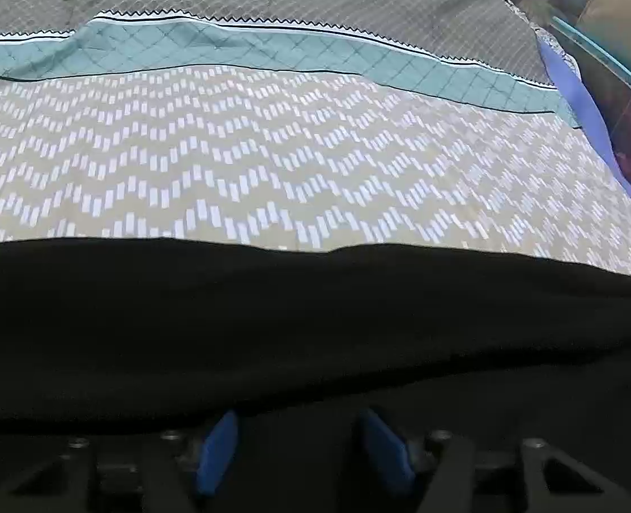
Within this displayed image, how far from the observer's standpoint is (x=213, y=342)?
0.14 m

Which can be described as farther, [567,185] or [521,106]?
[521,106]

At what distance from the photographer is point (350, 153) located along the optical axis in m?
0.30

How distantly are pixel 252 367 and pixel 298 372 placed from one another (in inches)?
0.61

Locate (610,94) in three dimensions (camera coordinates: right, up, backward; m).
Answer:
(0.496, 0.296, -0.550)

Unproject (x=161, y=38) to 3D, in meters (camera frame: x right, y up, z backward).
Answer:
(-0.147, 0.219, -0.357)

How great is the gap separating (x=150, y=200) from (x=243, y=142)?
0.266 ft

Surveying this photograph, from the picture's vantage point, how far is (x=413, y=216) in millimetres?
266

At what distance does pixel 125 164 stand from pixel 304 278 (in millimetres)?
151

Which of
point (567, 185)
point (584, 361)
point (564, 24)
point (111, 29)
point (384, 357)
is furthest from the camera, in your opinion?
point (564, 24)

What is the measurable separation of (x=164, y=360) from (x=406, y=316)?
0.307ft

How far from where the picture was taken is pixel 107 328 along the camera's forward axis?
0.13 metres

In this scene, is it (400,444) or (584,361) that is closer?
(400,444)

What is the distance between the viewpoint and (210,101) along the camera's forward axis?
0.30 m

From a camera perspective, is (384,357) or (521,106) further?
(521,106)

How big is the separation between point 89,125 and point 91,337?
20.2cm

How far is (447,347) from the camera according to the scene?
0.16m

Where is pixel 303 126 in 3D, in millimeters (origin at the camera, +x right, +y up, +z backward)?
(-9, 99, -311)

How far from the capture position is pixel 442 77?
0.47 meters

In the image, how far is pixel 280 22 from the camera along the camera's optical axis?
406mm

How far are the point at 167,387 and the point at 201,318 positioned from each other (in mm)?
28

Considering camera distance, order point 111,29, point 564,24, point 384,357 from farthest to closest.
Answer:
point 564,24 → point 111,29 → point 384,357

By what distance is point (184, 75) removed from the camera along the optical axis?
332mm
